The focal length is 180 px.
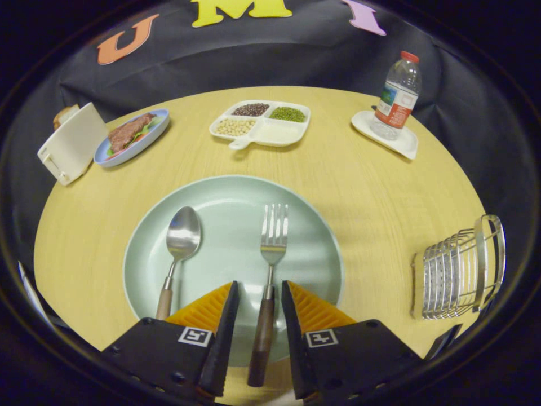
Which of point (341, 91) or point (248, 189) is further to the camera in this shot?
point (341, 91)

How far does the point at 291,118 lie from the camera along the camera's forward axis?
0.935ft

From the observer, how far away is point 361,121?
0.299 meters

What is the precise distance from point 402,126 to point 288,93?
320mm

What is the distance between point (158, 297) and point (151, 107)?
0.631 meters

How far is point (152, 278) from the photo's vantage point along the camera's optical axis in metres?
0.131

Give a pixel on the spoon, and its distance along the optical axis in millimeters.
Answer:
(178, 248), 150 millimeters

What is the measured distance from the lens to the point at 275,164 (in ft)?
0.749

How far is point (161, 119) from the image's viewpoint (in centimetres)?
29.4

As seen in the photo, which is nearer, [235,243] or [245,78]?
[235,243]

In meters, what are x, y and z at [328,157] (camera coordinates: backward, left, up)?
(-0.237, -0.081, 0.073)

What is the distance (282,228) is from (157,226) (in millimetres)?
126

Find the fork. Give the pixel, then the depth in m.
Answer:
(270,270), 0.142 m

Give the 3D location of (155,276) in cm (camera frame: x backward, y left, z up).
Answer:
(-13.4, 10.9, -7.9)

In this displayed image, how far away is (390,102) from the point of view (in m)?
0.203

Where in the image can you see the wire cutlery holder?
(458,274)

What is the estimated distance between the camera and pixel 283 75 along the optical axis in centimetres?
49.9

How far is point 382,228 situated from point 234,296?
165 mm

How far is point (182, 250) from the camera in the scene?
150 mm

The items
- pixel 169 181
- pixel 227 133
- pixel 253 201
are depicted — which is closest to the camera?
pixel 253 201

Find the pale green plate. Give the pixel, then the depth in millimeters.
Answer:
[314,225], 155 millimeters
